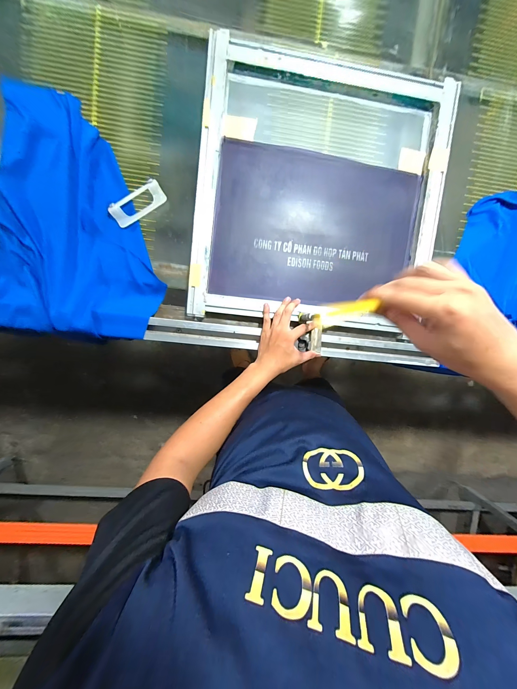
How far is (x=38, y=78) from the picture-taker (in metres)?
0.48

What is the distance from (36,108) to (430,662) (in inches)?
36.28

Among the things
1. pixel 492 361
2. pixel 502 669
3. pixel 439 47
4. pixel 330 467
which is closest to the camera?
pixel 502 669

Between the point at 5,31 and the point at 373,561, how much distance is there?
103.0 centimetres

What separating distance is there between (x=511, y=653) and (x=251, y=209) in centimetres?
65.8

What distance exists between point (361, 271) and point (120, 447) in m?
1.60

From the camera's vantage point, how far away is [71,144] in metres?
0.49

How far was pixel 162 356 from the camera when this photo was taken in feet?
4.56

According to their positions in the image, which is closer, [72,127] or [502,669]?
[502,669]

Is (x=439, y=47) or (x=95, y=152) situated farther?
(x=439, y=47)

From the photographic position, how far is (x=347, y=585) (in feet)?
0.59

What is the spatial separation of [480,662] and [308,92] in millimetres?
841

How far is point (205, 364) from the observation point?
1457mm

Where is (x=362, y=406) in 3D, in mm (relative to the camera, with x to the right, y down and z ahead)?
(578, 342, 1325)

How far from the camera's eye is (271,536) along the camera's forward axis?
8.16 inches

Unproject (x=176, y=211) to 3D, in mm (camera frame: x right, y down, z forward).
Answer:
(-182, -297, 533)

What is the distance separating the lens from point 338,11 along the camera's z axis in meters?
0.53

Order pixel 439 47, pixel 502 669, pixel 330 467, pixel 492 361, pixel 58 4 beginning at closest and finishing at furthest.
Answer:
pixel 502 669 → pixel 492 361 → pixel 330 467 → pixel 58 4 → pixel 439 47

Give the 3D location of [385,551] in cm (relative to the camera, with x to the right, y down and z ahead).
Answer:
(10.5, 17.2, 19.8)

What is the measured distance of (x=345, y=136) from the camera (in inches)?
21.64

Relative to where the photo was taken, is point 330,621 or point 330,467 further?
point 330,467

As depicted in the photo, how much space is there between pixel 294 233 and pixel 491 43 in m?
0.66

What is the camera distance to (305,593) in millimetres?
174
